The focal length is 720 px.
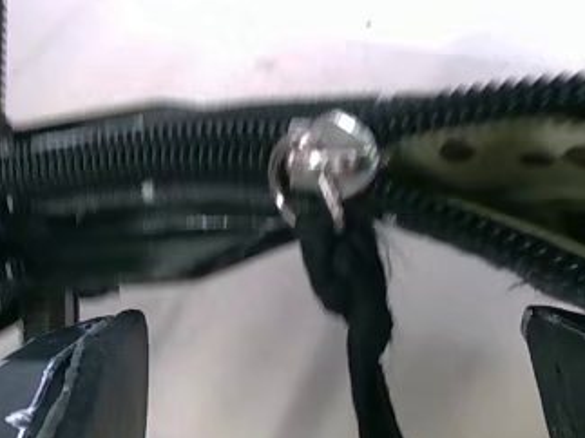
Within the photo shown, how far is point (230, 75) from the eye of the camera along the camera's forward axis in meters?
0.28

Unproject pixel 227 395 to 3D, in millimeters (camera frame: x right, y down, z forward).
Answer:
(-18, 50, 197)

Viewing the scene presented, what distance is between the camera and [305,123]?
9.0 cm

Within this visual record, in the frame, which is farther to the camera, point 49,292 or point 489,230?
point 49,292

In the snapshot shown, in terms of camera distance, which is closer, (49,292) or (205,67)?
(49,292)

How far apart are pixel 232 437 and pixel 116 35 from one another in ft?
0.74

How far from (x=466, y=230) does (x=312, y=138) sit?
0.072 feet

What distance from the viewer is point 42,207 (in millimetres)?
126

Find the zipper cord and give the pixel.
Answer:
(377,437)

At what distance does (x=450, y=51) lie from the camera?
237 millimetres

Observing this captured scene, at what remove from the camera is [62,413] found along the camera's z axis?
0.07 meters

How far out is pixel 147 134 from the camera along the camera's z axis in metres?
0.11

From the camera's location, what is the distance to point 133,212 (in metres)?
0.12

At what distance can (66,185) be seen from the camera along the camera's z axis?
0.12m

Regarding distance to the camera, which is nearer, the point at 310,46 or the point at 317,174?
the point at 317,174

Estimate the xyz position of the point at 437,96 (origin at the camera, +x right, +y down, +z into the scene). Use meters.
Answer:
(0.017, -0.015, 0.088)

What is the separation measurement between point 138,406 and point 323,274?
2.9 centimetres

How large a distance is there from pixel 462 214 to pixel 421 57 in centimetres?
16.3
